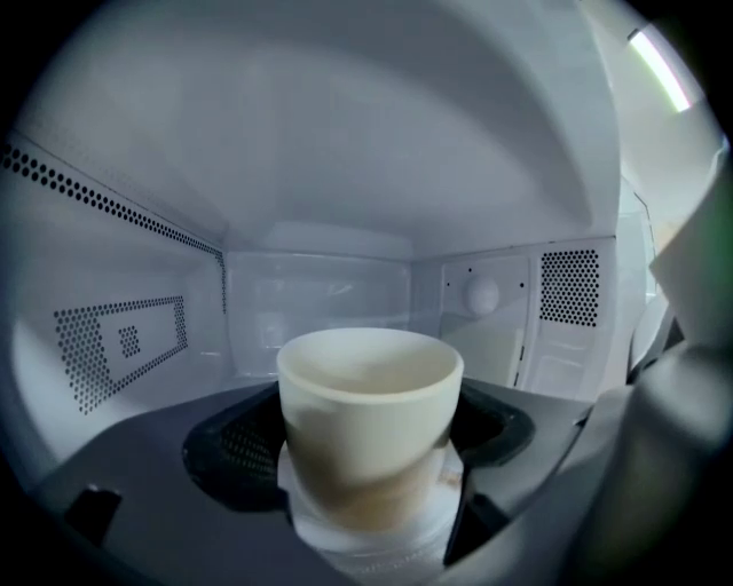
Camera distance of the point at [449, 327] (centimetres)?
21.5 cm

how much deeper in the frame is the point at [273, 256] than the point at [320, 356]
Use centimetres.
13.1 cm

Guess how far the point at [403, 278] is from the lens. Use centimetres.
29.3 cm

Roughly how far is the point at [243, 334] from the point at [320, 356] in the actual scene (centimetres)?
19.2 cm

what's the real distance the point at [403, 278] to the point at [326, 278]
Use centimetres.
13.0 cm

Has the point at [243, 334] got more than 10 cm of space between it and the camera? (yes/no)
yes

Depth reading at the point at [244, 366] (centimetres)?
21.0 cm

